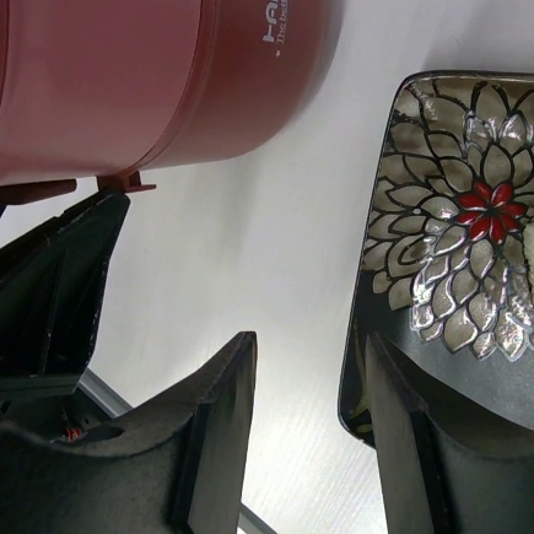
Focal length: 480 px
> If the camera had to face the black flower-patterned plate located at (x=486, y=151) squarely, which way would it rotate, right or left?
right
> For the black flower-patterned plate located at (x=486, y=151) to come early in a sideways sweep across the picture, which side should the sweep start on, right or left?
right
